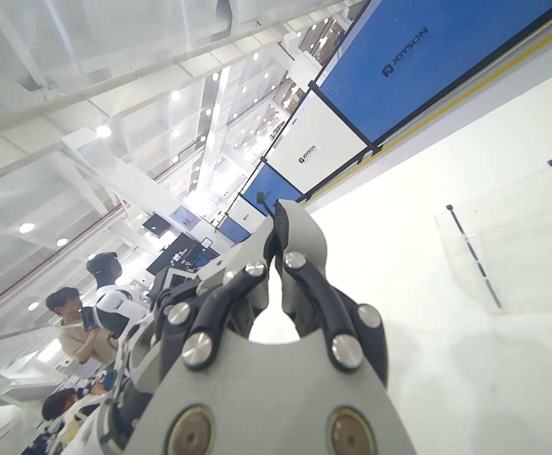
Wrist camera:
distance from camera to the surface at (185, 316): 0.2 ft
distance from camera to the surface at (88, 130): 9.9 ft
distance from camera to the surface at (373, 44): 5.4 ft
